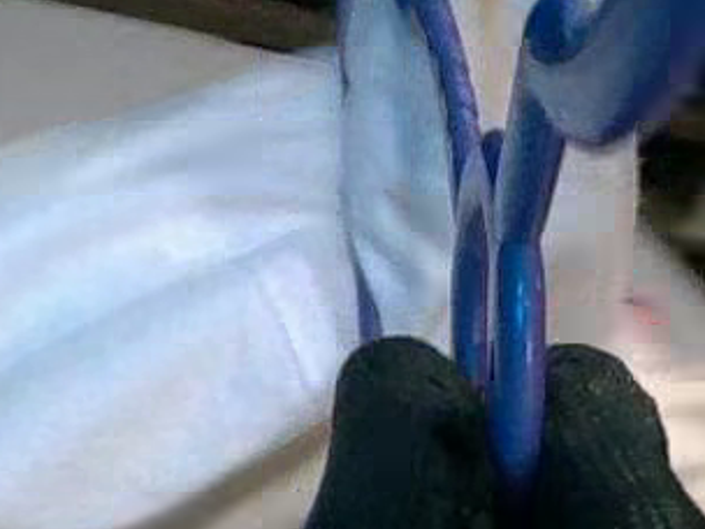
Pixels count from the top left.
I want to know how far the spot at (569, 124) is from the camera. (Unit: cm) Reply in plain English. Looking through the camera, the spot at (569, 124) is about 6.4 centimeters away.
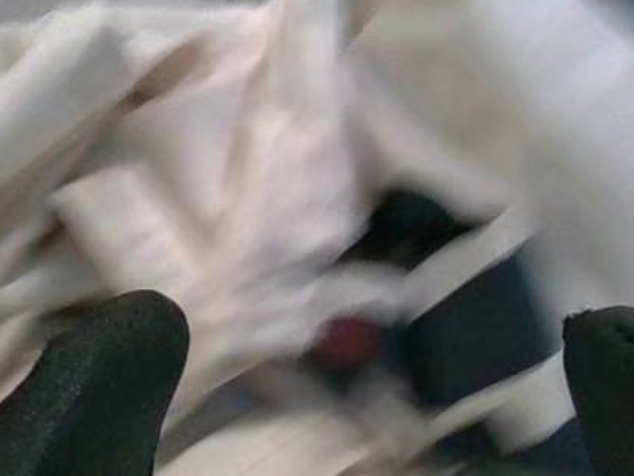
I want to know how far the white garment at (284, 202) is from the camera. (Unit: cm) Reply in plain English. Looking through the camera, the white garment at (284, 202) is about 13.6 centimeters away.
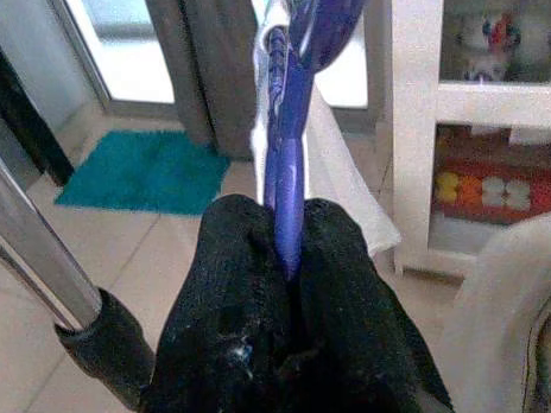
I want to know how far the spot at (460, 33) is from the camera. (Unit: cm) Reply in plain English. Looking through the camera, the spot at (460, 33) is about 65.2 centimeters away.
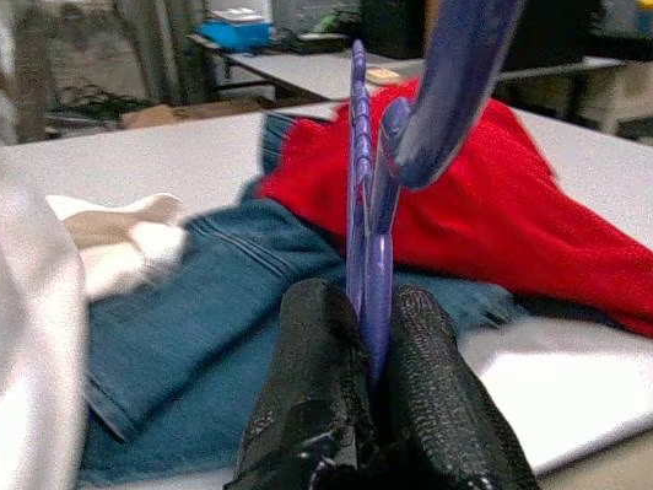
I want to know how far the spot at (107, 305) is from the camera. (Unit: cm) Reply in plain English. Looking through the camera, the spot at (107, 305) is about 26.9 centimeters away.
